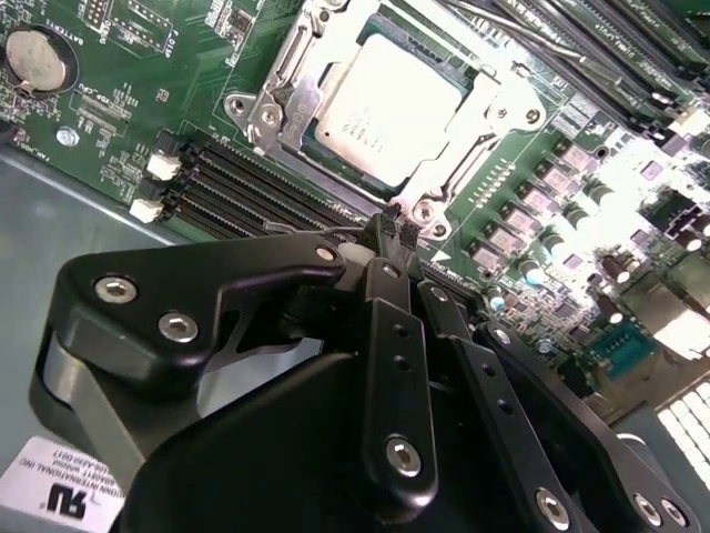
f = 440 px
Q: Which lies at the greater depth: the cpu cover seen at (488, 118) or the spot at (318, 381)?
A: Looks like the cpu cover seen at (488, 118).
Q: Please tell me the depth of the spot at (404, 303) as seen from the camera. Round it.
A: The spot at (404, 303) sits about 11 centimetres away.
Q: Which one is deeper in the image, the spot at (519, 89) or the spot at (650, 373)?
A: Looks like the spot at (650, 373).
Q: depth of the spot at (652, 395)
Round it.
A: 19 centimetres.
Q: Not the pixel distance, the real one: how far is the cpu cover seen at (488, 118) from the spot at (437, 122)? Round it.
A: Around 2 centimetres, point to point.
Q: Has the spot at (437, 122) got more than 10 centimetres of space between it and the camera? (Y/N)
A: Y
